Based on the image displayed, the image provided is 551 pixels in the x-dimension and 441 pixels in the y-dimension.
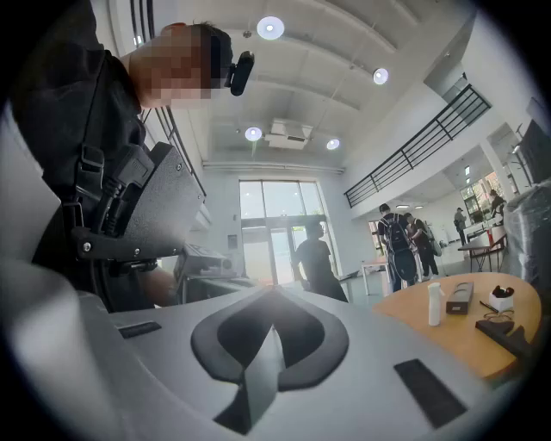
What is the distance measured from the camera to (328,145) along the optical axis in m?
5.65

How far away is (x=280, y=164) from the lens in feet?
20.74

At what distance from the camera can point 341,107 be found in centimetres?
469.9

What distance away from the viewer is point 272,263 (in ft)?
18.32

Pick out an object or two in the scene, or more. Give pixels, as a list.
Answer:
- bottle (436,304)

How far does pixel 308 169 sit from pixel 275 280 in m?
6.04

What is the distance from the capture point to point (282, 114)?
4997mm

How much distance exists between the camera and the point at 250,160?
6204 millimetres

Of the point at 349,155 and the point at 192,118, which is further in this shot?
the point at 349,155

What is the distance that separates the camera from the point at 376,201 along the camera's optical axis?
208.95 inches

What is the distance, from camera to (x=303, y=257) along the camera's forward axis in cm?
207.9

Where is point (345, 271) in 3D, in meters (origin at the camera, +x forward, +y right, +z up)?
(5.821, 3.528, -2.641)

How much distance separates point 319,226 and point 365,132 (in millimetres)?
6733

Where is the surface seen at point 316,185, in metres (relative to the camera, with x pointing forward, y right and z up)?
(7.540, 2.474, 2.043)

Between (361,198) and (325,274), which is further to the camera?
(361,198)

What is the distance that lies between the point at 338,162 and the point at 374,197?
3.48 meters

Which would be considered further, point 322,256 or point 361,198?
point 361,198

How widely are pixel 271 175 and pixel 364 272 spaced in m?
5.89
